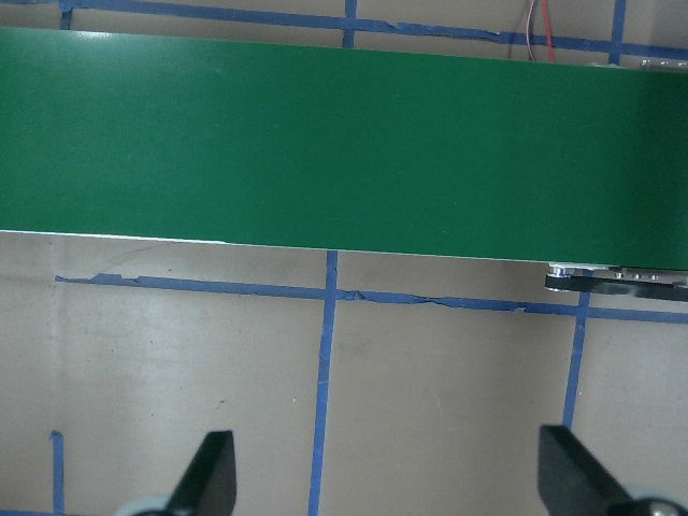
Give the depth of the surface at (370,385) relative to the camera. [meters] 0.477 meters
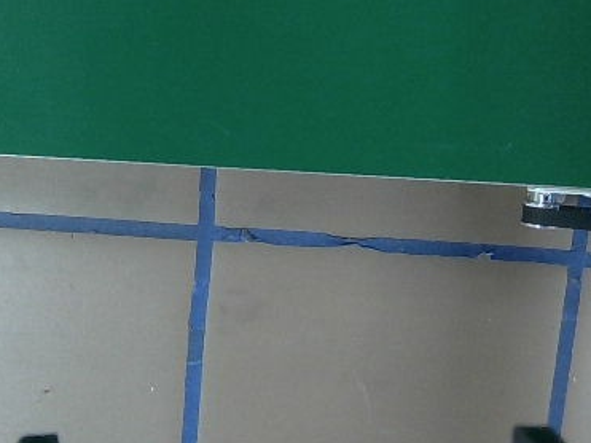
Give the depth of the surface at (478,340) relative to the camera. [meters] 0.499 meters
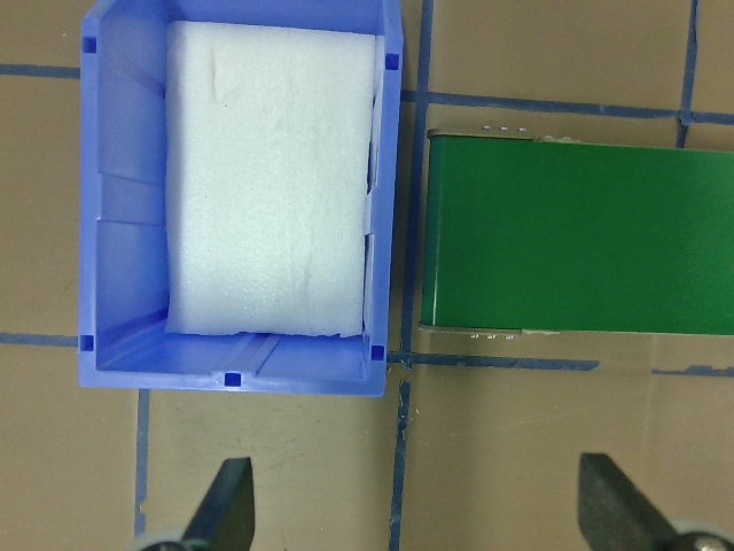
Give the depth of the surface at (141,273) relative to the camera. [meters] 0.410 meters
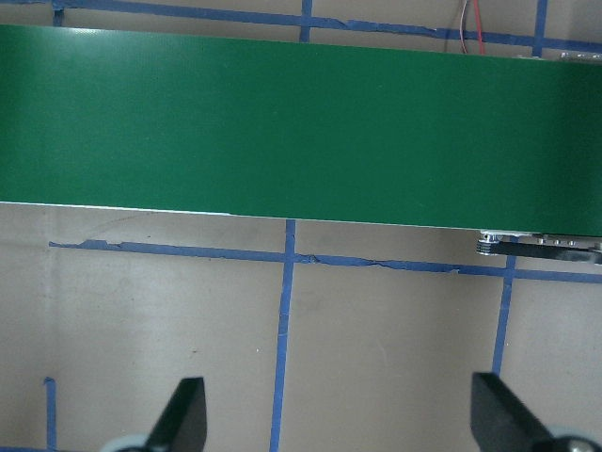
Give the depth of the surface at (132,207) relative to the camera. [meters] 0.381 meters
